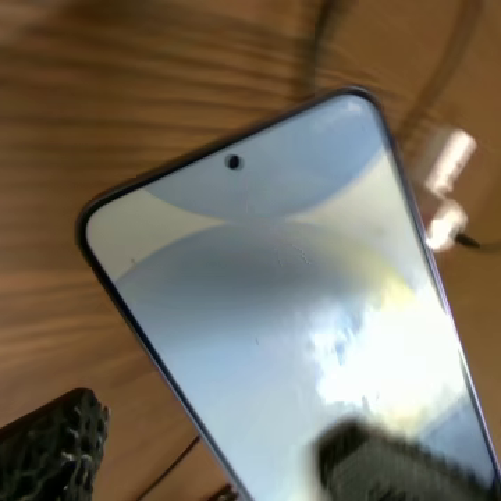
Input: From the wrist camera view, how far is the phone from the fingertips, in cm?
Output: 3 cm
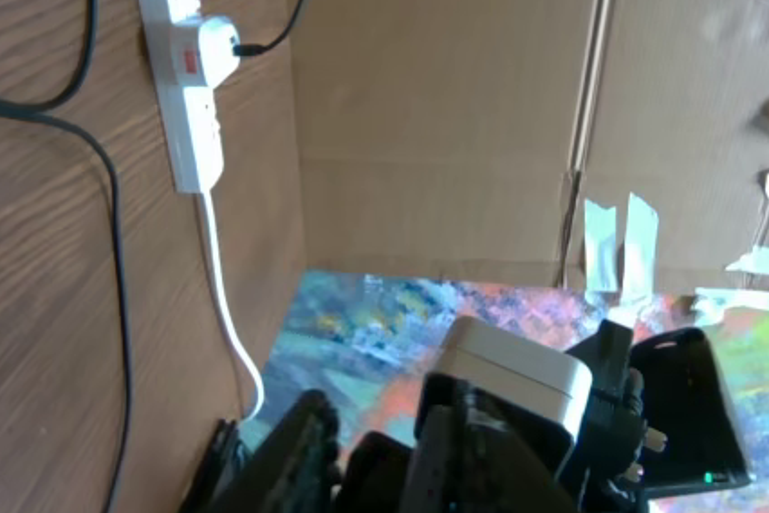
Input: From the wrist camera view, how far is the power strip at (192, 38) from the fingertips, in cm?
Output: 41 cm
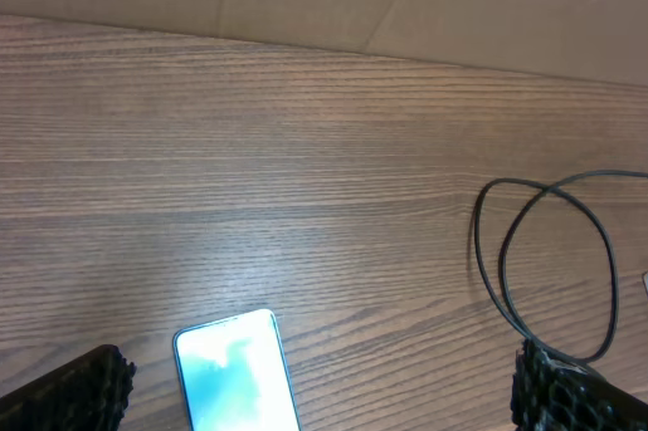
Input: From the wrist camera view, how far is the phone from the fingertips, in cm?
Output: 23 cm
